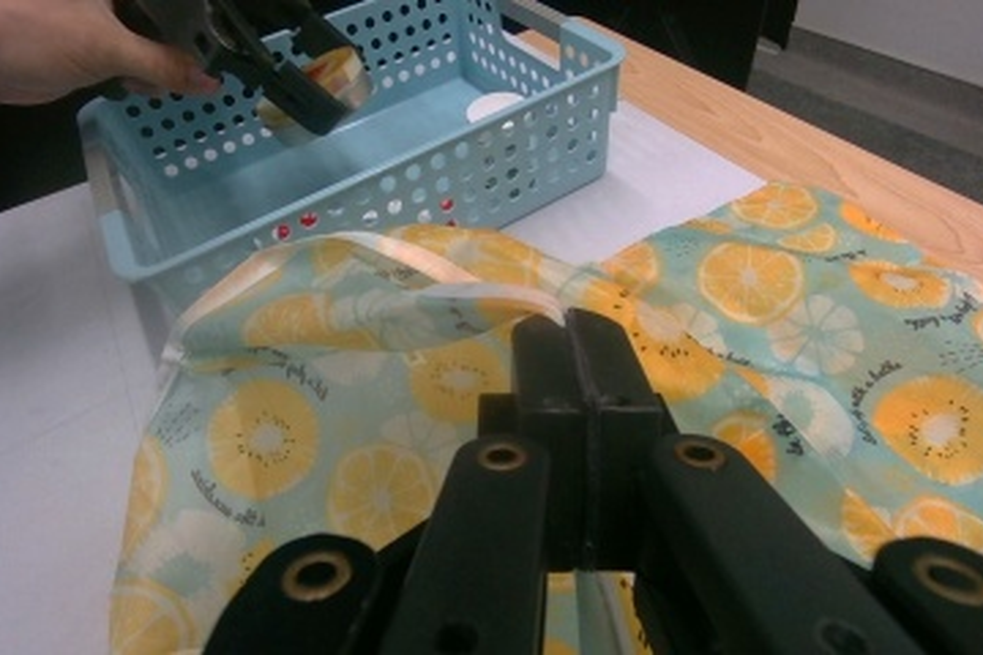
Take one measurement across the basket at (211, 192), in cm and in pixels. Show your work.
Actual size: about 29.1 cm
Edges: (97, 205), (619, 64)
Size in pixels = sqrt((619 - 97)^2 + (205 - 64)^2) = 541 px
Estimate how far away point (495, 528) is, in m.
0.06
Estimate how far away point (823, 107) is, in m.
1.55
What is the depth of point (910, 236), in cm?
36.1
